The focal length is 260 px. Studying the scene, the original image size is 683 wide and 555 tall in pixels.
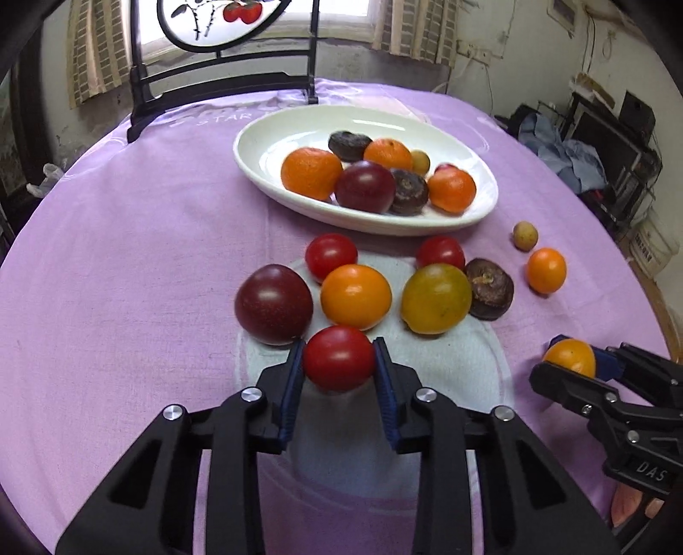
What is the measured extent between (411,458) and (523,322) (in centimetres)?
12.4

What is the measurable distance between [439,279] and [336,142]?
0.585ft

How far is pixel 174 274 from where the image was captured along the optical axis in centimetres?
15.2

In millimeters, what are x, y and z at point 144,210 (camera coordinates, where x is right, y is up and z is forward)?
(-179, 66, 189)

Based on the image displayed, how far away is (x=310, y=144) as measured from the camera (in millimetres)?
262

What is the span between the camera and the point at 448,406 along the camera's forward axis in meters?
0.070

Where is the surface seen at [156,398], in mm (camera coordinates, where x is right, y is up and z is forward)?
(-96, -62, 104)

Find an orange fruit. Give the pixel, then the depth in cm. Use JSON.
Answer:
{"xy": [356, 296], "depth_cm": 12.3}

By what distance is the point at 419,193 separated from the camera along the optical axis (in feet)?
0.611

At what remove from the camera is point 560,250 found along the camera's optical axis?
205mm

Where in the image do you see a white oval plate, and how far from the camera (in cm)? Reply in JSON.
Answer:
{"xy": [264, 147], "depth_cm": 23.5}

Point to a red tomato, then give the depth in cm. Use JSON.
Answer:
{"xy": [339, 358], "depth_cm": 10.4}

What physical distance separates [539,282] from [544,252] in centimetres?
2.5

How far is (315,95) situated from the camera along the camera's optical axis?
368mm

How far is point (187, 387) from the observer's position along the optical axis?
0.366 ft

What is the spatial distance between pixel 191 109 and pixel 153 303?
44.5cm

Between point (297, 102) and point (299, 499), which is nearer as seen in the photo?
point (299, 499)

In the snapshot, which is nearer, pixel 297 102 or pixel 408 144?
pixel 408 144

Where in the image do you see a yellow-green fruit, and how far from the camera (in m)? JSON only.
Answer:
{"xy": [435, 298], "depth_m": 0.123}

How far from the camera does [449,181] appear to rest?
18.4 cm

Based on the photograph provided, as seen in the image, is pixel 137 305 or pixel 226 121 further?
pixel 226 121

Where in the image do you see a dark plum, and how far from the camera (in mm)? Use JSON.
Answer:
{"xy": [273, 304], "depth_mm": 113}
